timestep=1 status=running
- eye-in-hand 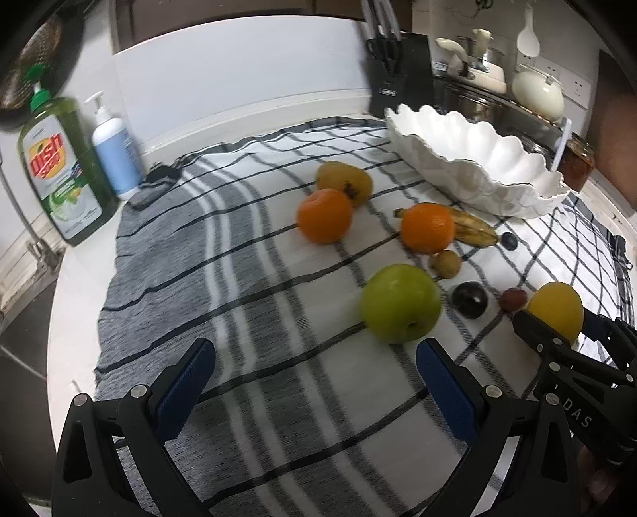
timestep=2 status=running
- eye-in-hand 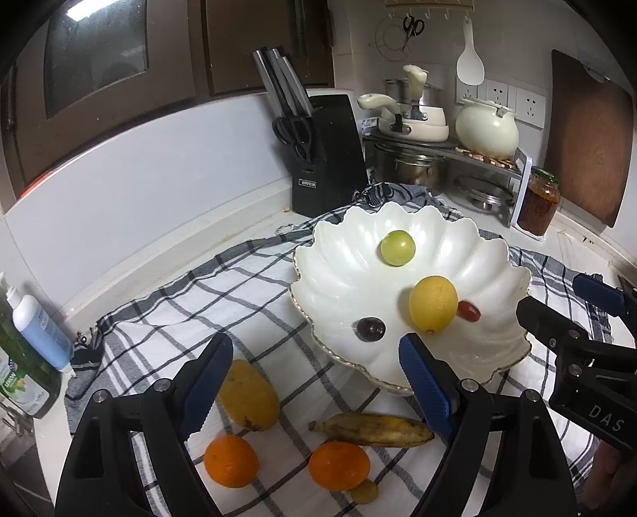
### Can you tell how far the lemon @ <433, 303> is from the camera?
~0.220 meters

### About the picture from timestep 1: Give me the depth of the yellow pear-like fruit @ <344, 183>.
~0.216 meters

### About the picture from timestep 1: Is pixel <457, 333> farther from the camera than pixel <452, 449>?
yes

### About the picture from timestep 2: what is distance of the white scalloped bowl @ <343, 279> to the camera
~0.313 meters

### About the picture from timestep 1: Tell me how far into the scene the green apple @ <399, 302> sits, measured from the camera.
~0.122 meters

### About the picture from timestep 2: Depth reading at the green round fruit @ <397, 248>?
~0.310 meters

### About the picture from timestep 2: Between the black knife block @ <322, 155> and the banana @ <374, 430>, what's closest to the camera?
the banana

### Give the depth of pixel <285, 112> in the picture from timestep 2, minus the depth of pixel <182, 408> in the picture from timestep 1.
0.283 meters

